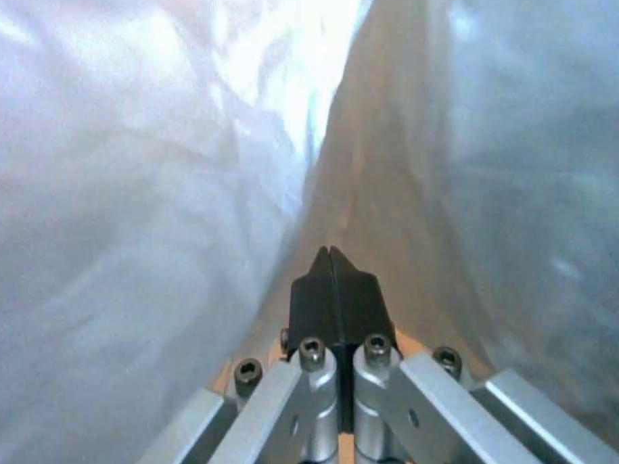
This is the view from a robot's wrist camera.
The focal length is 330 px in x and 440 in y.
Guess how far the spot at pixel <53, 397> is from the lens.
200 mm
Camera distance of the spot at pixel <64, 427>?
202 mm
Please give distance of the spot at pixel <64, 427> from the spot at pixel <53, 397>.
16 mm
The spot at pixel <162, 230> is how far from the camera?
238 mm
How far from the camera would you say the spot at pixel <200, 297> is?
247 mm
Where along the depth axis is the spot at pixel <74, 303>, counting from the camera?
207 mm
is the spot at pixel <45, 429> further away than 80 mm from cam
yes
